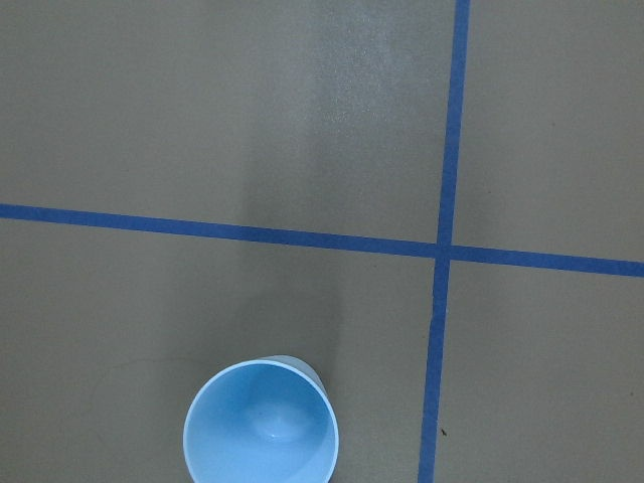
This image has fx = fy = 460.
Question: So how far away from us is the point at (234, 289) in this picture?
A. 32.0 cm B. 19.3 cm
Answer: A.

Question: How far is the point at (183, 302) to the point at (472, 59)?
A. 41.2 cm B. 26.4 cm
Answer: B.

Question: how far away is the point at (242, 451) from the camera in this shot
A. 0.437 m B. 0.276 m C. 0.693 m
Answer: B.

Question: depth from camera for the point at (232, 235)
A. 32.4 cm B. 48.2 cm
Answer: A.

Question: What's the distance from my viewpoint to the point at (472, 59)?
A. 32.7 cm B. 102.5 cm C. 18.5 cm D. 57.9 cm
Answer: A.

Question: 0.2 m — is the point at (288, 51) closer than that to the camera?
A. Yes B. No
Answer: B.

